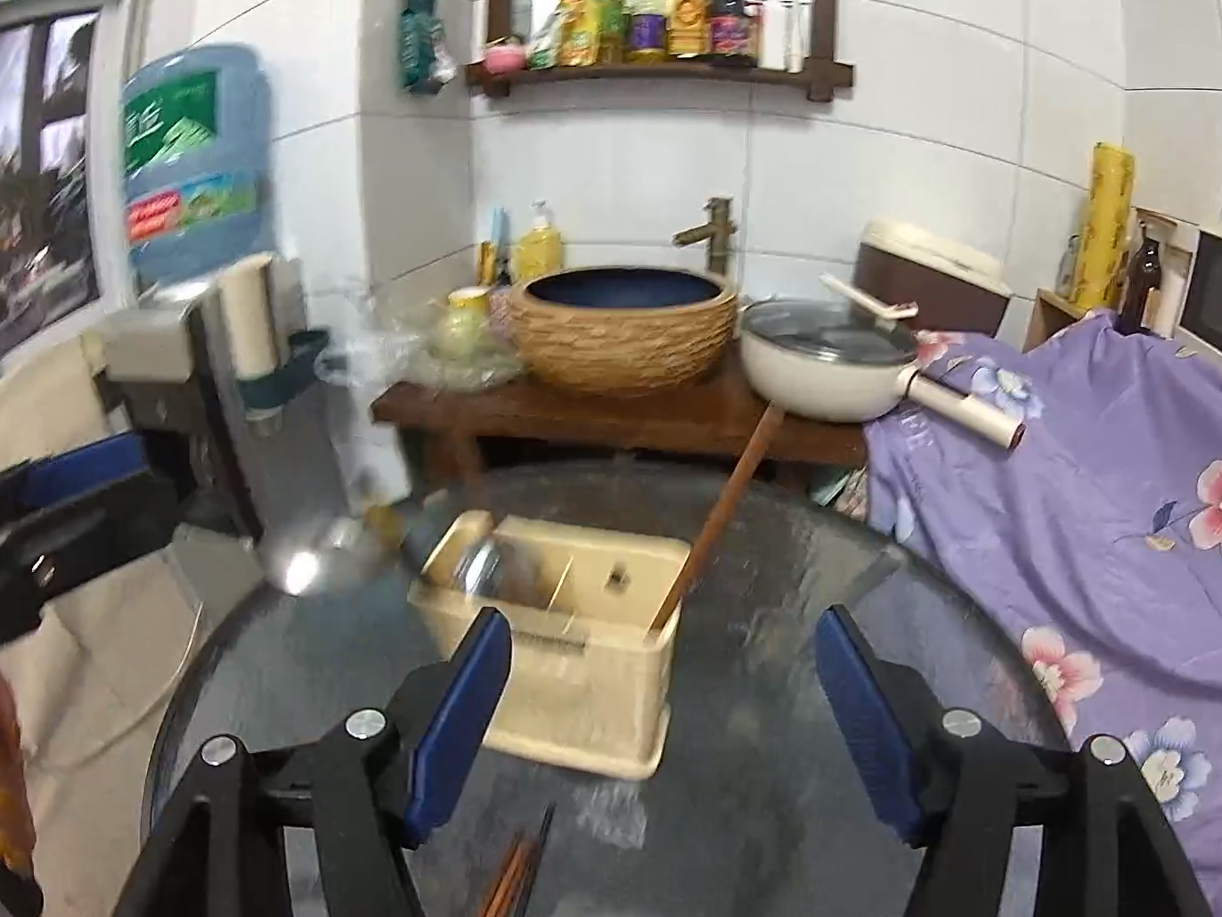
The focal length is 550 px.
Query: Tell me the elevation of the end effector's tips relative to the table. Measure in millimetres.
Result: 264 millimeters
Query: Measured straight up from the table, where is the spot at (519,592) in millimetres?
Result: 157 millimeters
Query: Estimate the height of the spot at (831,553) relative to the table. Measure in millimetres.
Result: 0 millimeters
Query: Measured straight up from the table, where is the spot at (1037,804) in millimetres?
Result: 289 millimeters
